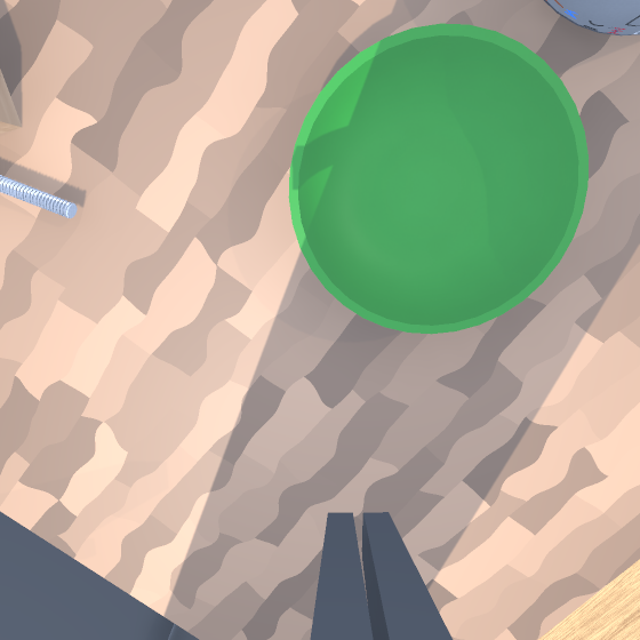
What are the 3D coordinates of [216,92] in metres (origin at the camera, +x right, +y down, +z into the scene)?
(-0.037, -0.081, 0.150)

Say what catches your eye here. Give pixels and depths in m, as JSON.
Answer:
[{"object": "bolt", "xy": [37, 197], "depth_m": 0.152}, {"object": "bowl", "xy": [438, 178], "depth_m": 0.150}]

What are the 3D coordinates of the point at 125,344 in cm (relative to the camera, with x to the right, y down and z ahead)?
(-8.1, 1.0, 17.5)

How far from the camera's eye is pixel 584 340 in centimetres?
16.7

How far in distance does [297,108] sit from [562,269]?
0.12 m

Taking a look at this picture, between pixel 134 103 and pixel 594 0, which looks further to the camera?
pixel 134 103

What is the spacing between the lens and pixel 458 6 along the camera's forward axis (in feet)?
0.46

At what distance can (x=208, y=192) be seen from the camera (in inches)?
6.26

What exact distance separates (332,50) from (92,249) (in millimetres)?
116

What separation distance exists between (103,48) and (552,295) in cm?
18.7

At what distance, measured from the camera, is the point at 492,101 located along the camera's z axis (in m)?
0.14

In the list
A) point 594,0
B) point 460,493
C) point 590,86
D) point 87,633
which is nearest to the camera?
point 594,0

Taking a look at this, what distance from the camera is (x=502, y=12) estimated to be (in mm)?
141

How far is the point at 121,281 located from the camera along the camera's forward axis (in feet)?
0.55

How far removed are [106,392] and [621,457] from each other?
220 mm

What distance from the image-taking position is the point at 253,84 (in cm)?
14.9

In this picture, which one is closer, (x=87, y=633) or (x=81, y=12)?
(x=81, y=12)

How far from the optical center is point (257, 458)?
0.19 meters
